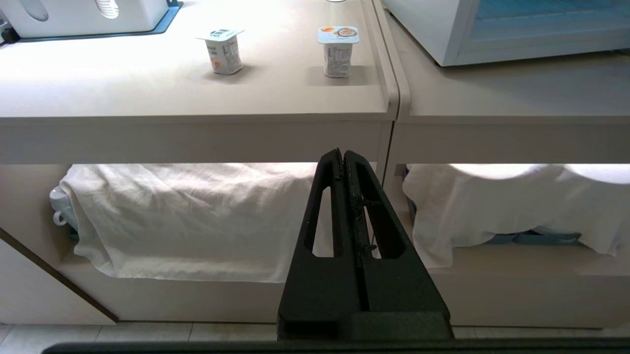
<question>Estimate depth: the spot at pixel <581, 133>. In centimeters, please. No need to be exact.</question>
<answer>46 cm</answer>
<question>Need to know the nearer one: the spot at pixel <67, 333> or the spot at pixel <252, 132>.</question>
<answer>The spot at pixel <252, 132></answer>
<question>Which one's further back, the spot at pixel <511, 267> or the spot at pixel <438, 141>?</question>
<answer>The spot at pixel <511, 267></answer>
<question>what is distance of the spot at pixel <593, 306> to the camera
In centimeters, please. No need to be exact.</question>
<answer>93 cm</answer>
